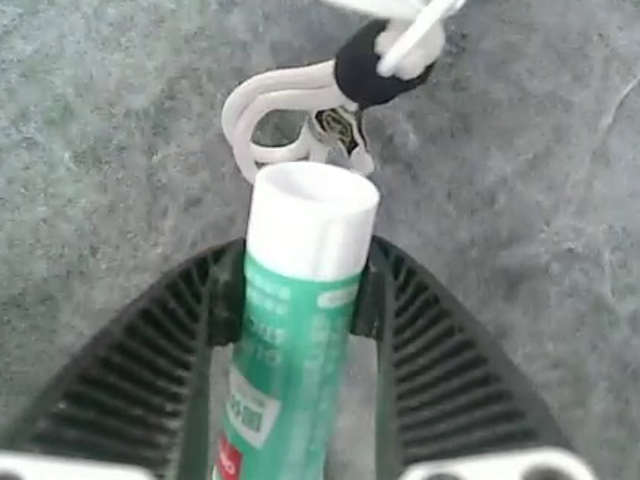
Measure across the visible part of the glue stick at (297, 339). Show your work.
True size ≈ 1.9 cm
Endpoints: (242, 330), (344, 347)
Apparent size = √((344 − 242)² + (347 − 330)²) = 103 px
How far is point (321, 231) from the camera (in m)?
0.111
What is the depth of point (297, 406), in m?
0.121
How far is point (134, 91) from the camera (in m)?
0.253
